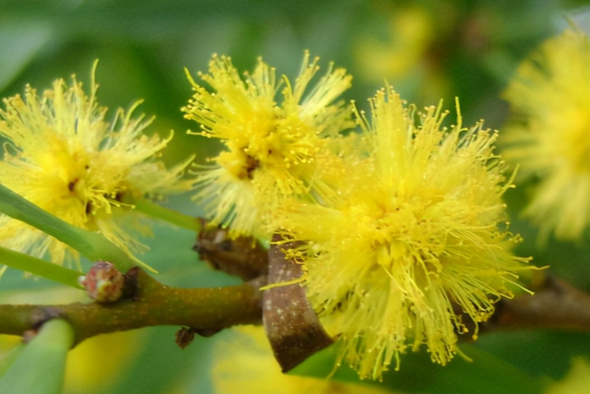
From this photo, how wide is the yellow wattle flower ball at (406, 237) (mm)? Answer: 12 millimetres
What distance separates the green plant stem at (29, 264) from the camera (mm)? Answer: 49 millimetres
